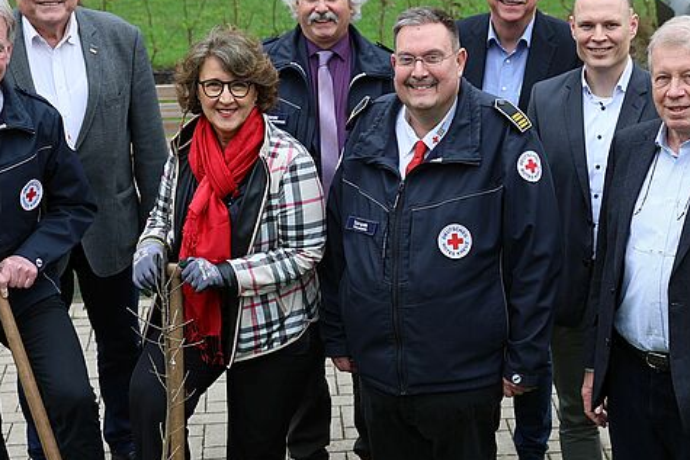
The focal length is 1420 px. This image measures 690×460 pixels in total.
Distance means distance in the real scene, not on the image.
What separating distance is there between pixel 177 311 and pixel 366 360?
585 mm

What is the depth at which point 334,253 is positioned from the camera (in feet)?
14.8

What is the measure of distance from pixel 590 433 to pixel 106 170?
2.00m

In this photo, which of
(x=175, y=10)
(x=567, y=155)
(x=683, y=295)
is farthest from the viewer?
(x=175, y=10)

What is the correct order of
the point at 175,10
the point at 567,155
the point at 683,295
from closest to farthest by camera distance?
the point at 683,295
the point at 567,155
the point at 175,10

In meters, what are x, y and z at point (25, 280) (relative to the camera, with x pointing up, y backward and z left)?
(-0.16, -4.62, 1.02)

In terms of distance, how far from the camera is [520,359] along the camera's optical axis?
13.9ft

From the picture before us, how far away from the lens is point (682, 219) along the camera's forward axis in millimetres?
3869

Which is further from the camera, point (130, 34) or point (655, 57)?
point (130, 34)

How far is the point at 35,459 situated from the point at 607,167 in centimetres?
264

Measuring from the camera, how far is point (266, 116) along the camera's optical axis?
462 centimetres

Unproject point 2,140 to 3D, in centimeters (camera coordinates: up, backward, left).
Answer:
(29, -466, 110)

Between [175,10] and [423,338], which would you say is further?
[175,10]

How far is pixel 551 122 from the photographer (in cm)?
470

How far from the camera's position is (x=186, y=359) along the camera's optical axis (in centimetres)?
454

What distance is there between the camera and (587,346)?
4.32m

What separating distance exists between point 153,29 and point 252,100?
9403 millimetres

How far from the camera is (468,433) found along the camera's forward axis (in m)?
4.33

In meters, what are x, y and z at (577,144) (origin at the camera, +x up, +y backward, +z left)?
(0.28, -4.64, -0.76)

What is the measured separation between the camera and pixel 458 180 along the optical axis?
13.7ft

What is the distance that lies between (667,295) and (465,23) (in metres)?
1.76

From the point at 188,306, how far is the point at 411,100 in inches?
36.9

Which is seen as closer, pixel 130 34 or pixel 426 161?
pixel 426 161
